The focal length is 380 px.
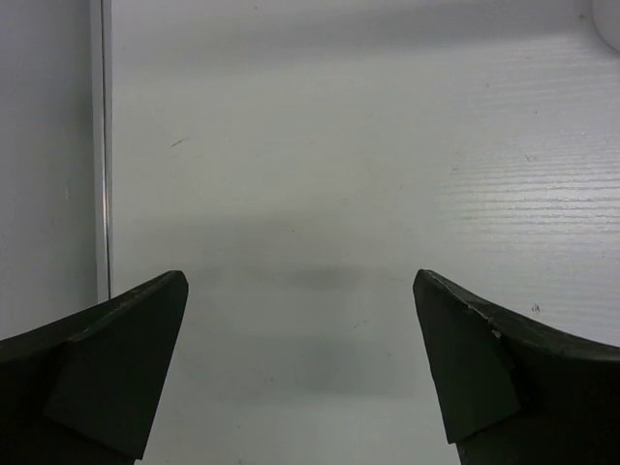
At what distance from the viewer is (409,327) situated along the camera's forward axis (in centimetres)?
21.3

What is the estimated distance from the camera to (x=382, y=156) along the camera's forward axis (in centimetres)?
21.8

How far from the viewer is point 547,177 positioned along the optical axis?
0.641 ft

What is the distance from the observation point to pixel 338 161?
0.224 meters

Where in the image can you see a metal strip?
(102, 145)

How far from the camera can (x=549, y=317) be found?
7.69 inches

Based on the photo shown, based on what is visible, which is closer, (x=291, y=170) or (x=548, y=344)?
(x=548, y=344)

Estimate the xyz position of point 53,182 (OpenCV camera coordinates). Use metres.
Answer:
(-0.219, -0.044, 0.323)

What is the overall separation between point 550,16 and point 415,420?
0.752ft

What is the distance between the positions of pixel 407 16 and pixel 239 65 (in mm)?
105

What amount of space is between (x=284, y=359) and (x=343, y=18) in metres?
0.208

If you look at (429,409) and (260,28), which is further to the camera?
(260,28)

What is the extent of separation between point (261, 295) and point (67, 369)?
0.513 feet

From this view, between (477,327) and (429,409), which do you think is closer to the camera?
(477,327)

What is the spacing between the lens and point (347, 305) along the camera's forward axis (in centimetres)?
22.2

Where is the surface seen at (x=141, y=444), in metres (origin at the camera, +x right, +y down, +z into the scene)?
(-0.051, 0.063, 0.113)

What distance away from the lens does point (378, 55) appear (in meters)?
0.219

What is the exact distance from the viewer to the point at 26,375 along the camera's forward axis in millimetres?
70
